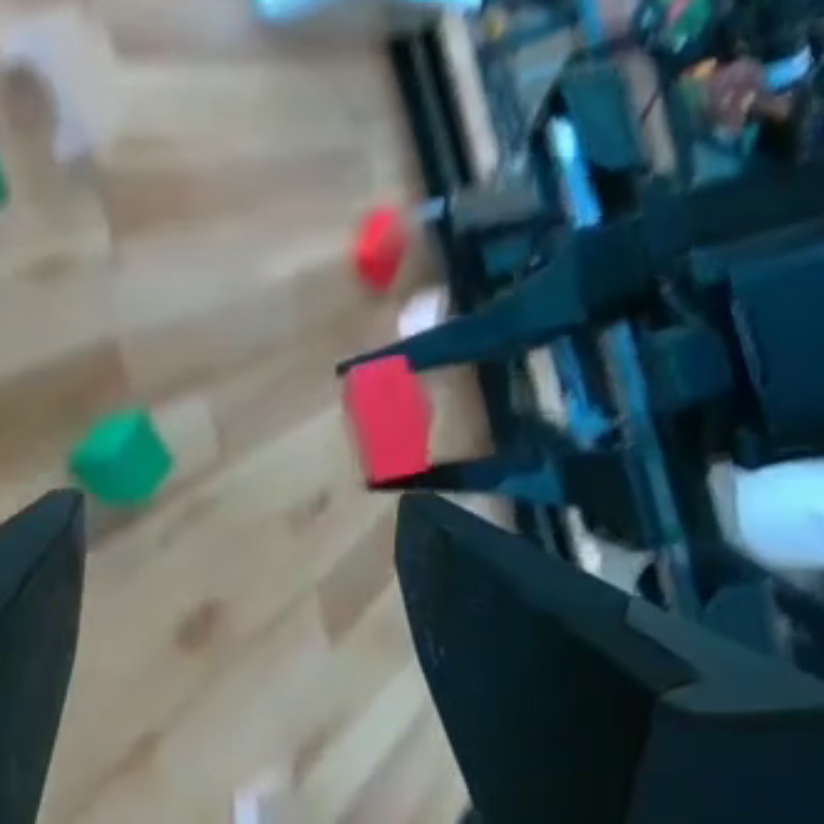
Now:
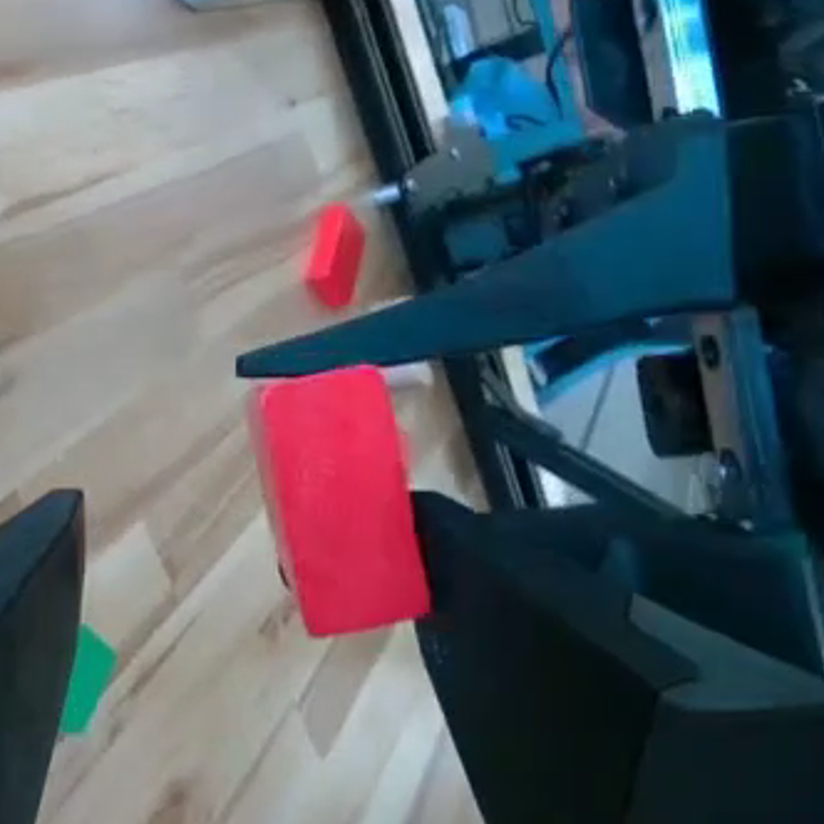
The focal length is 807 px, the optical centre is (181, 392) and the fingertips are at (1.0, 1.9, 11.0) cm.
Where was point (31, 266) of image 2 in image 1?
[141, 188]
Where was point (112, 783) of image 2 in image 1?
[160, 582]
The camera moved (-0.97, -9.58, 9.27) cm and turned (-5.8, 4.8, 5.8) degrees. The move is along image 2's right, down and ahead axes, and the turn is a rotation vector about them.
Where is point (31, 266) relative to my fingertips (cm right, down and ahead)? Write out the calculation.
In image 1: (141, 188)
Lens distortion: small
With the camera's turn undone = (141, 188) rotated by (5.8, -4.8, -5.8) degrees = (45, 105)
Disparity in y = 105 − 266 = -161 px
Pixels from centre = 105 − 392 = -287 px
Depth = (focal length × move down − pixels from centre × move ahead) / disparity = (807 × (-9.58) − (-287) × 9.27) / (-161) = (-7731.06 − (-2660.49)) / (-161) = -5070.57 / (-161) = 31.5 cm
Right of the camera = (x − centre x) × depth / focal length = (31 − 181) × 31.5 / 807 = -5.9 cm
Down from the camera = (y − centre y) × depth / focal length = (266 − 392) × 31.5 / 807 = -4.9 cm
Offset = (right, down, depth) − fingertips = (-5.9, -4.9, 31.5) − (1.0, 1.9, 11.0) = (-6.9, -6.8, 20.5) cm
Between the fingers? no
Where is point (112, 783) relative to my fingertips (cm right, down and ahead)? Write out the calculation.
In image 1: (160, 582)
Lens distortion: small
With the camera's turn undone = (160, 582) rotated by (5.8, -4.8, -5.8) degrees = (108, 503)
Disparity in y = 503 − 783 = -280 px
Pixels from centre = 503 − 392 = 111 px
Depth = (focal length × move down − pixels from centre × move ahead) / disparity = (807 × (-9.58) − 111 × 9.27) / (-280) = (-7731.06 − 1028.97) / (-280) = -8760.03 / (-280) = 31.3 cm
Right of the camera = (x − centre x) × depth / focal length = (112 − 181) × 31.3 / 807 = -2.7 cm
Down from the camera = (y − centre y) × depth / focal length = (783 − 392) × 31.3 / 807 = 15.2 cm
Offset = (right, down, depth) − fingertips = (-2.7, 15.2, 31.3) − (1.0, 1.9, 11.0) = (-3.7, 13.3, 20.3) cm
Between the fingers? no
